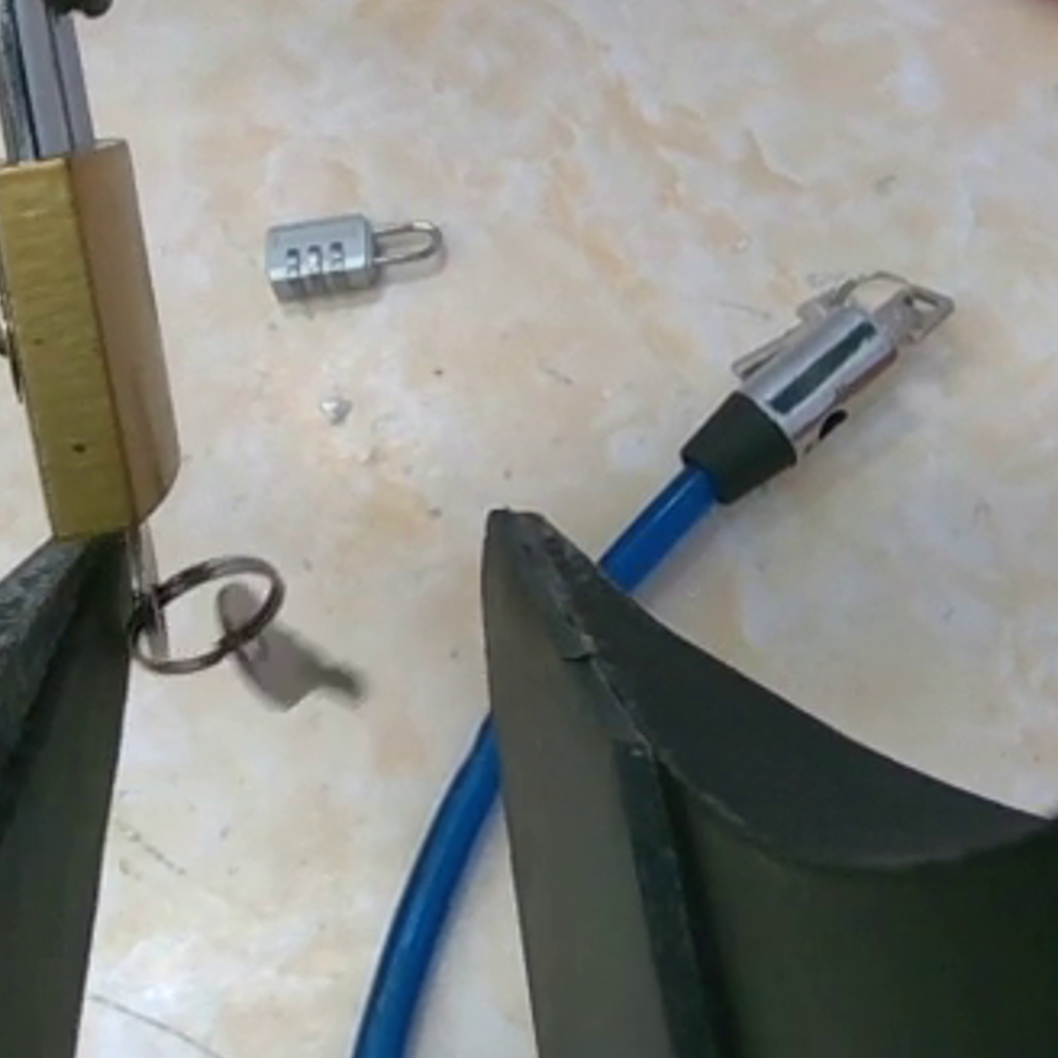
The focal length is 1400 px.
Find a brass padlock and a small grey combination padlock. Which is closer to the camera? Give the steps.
Brass padlock: pixel (82, 314), depth ≈ 11.4 cm
Small grey combination padlock: pixel (327, 256), depth ≈ 42.3 cm
Comparison: 11.4 < 42.3
Closer to the camera: brass padlock
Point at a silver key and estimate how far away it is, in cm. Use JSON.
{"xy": [288, 669], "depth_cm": 37.6}
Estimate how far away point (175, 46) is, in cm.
49.1
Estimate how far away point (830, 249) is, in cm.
40.6
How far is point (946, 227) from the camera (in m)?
0.403
